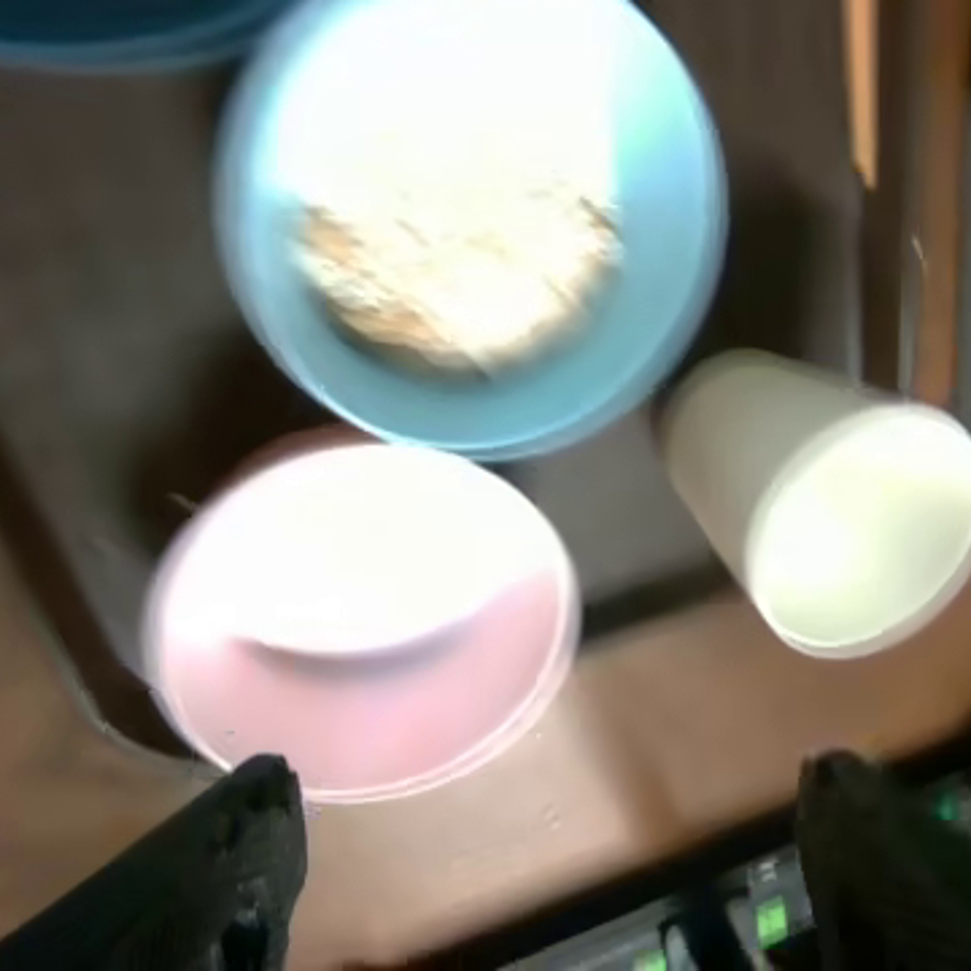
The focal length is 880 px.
1. Any idea how wide the small white cup near (x=834, y=500) is? A rough figure will do.
Looks like 70 mm.
2. Any idea how wide the white bowl near (x=362, y=621) is? A rough figure will do.
Looks like 120 mm.
3. What's the range from the camera to the small white cup near (x=834, y=500)? A rough figure will do.
Somewhere near 273 mm.
4. which is deeper the white bowl near (x=362, y=621) or the light-blue bowl near (x=470, y=217)
I'd go with the white bowl.
